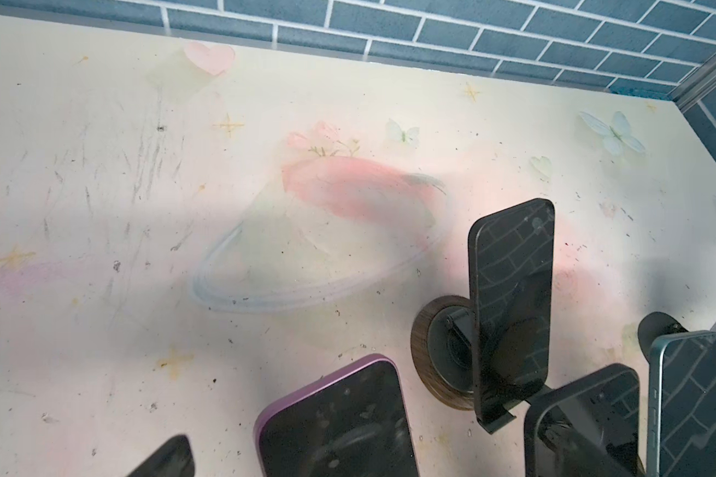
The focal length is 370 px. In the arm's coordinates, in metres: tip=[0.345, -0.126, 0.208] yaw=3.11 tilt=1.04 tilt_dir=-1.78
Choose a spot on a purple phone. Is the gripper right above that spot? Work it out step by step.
Purple phone: pixel (344, 450)
Where the gripper would land: (313, 461)
Error right in the picture ≈ 0.014 m
Error up in the picture ≈ 0.004 m
Picture right, in the arm's axes = (cos(yaw), sin(yaw)) = (cos(3.11), sin(3.11)) = (-1.000, 0.032)
Picture up, in the arm's axes = (-sin(yaw), cos(yaw)) = (-0.032, -1.000)
Move = error right × picture right + error up × picture up = 0.014 × (-1.000, 0.032) + 0.004 × (-0.032, -1.000) = (-0.014, -0.004) m
New position = tip + move = (0.345, -0.126) + (-0.014, -0.004) = (0.331, -0.130) m
Length of the move = √((-0.014)² + (-0.004)²) = 0.015 m
Lined up (within 0.02 m)? 0.015 < 0.02, so yes
